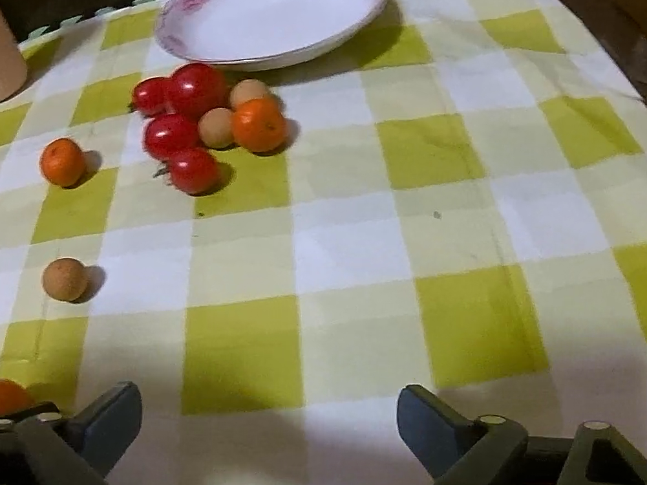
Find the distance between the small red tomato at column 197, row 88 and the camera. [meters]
0.279 m.

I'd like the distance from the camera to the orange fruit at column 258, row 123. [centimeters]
26.3 cm.

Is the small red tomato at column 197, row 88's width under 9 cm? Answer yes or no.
Yes.

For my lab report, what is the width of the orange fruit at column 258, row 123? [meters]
0.031 m.

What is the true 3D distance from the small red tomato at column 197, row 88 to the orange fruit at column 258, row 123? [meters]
0.050 m.

